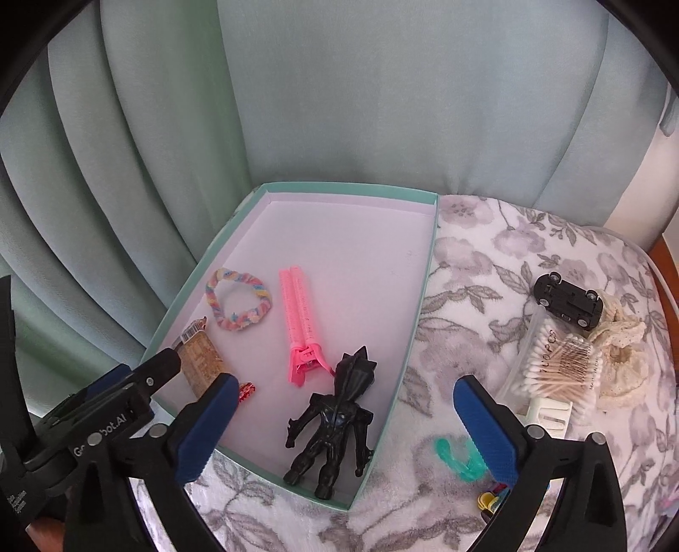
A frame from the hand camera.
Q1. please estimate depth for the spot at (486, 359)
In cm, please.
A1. 18.3cm.

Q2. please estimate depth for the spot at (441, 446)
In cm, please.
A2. 15.2cm.

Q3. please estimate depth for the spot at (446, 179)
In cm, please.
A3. 27.5cm.

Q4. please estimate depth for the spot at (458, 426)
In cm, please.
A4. 16.0cm.

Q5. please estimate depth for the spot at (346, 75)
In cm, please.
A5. 19.0cm.

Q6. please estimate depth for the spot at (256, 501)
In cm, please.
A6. 14.8cm.

